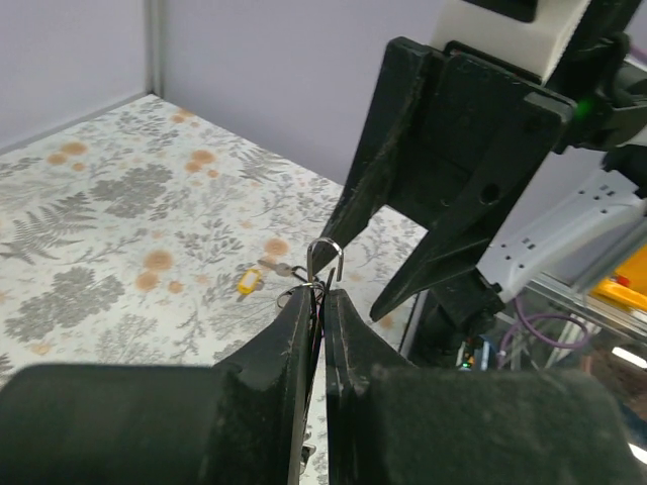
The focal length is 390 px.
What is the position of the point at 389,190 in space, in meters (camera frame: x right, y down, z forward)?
(0.038, -0.035, 0.237)

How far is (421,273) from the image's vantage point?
19.6 centimetres

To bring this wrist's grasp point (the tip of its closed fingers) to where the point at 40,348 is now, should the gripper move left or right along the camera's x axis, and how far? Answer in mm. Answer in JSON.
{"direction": "left", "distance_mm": 320}

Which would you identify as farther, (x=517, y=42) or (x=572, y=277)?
(x=572, y=277)

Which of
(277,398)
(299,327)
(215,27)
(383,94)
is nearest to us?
(277,398)

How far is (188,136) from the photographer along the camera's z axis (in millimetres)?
804

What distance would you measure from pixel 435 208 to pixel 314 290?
116 millimetres

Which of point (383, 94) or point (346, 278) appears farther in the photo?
point (346, 278)

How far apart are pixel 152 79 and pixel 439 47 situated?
2.919 feet

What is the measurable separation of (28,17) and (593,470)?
0.841 meters

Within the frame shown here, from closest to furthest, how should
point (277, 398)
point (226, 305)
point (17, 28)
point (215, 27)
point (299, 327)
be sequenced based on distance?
point (277, 398) → point (299, 327) → point (226, 305) → point (17, 28) → point (215, 27)

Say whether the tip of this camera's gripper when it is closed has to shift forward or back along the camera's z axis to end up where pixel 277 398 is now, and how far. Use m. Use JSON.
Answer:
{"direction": "back", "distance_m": 0.106}

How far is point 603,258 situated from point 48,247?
3.107 feet

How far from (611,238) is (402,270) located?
74.5cm

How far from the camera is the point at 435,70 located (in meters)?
0.187

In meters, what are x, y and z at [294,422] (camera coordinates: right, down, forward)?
(-0.005, 0.027, 0.060)

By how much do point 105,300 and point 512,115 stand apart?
1.680ft

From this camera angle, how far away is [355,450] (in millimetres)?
49

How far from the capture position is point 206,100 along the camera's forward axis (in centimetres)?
89.2

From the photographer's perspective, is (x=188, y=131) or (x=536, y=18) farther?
(x=188, y=131)

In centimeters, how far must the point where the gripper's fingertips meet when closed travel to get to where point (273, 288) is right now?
44.8

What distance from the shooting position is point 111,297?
50.8 centimetres

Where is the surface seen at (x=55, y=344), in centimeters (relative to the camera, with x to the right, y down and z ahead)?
(-31.3, 11.1, 44.8)

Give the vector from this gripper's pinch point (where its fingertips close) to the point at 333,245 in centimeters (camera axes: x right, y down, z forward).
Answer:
(0.7, -2.0, 5.6)

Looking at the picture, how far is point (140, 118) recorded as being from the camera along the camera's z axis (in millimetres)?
804

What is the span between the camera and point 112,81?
2.650 feet

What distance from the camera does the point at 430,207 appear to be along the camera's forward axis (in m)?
0.228
